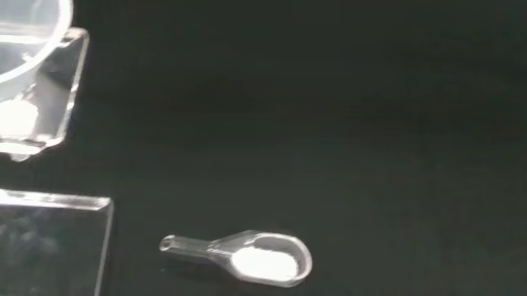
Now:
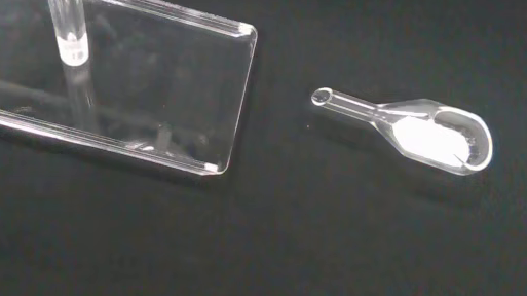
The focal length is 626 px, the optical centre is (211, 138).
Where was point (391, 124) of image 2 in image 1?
[227, 256]
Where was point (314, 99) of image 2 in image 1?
[162, 245]
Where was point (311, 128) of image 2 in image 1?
[164, 270]
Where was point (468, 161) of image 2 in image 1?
[297, 275]
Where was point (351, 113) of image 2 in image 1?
[192, 252]
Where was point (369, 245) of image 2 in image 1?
out of view
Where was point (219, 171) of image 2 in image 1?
out of view
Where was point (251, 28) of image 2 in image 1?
[108, 200]
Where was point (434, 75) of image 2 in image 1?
[259, 211]
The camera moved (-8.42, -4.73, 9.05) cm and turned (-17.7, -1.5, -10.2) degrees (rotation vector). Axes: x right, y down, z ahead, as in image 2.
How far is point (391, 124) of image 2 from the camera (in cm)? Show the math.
Same point in image 1: (227, 256)
Lens distortion: small
Corrected for the turn = (227, 256) rotated by (17.7, 1.5, 10.2) degrees = (239, 64)
Shift in x = 239 - 391 = -152 px
Pixels from centre = 239 - 211 = 28 px
Depth = (focal length * move right - pixels from centre * move ahead) / shift = (626 * (-8.42) - 28 * 9.05) / (-152) = (-5270.92 - 253.4) / (-152) = -5524.32 / (-152) = 36.3 cm
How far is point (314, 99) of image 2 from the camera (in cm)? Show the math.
Same point in image 1: (162, 245)
Lens distortion: small
Corrected for the turn = (162, 245) rotated by (17.7, 1.5, 10.2) degrees = (178, 42)
Shift in x = 178 - 314 = -136 px
Pixels from centre = 178 - 211 = -33 px
Depth = (focal length * move right - pixels from centre * move ahead) / shift = (626 * (-8.42) - (-33) * 9.05) / (-136) = (-5270.92 - (-298.65)) / (-136) = -4972.27 / (-136) = 36.6 cm
